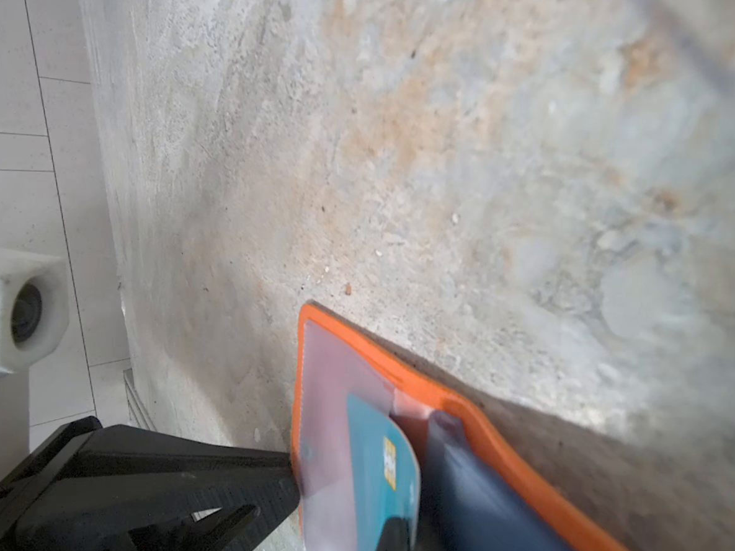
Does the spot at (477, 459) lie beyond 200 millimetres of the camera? no
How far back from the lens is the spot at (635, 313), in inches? 2.4 inches
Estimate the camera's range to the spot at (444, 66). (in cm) 8.7 centimetres
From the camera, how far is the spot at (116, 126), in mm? 405 millimetres
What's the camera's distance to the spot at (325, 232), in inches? 5.3 inches
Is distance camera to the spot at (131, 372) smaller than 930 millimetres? yes
